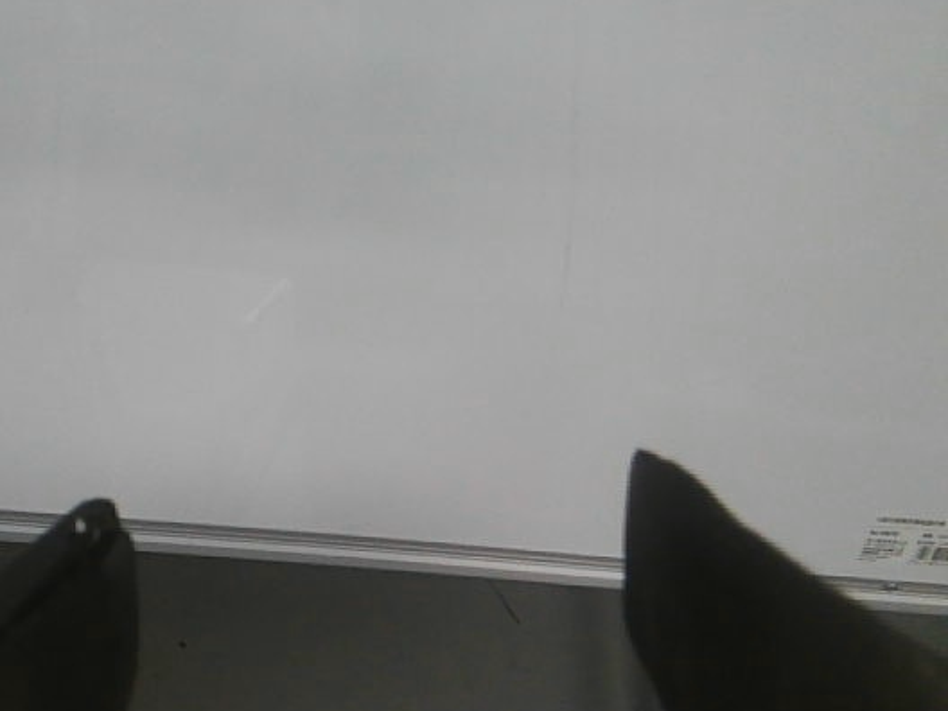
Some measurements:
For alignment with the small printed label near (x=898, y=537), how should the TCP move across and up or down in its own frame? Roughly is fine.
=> The gripper should go 23 centimetres right and 16 centimetres down.
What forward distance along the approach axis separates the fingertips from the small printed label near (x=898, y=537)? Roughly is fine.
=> Looks like 23 centimetres.
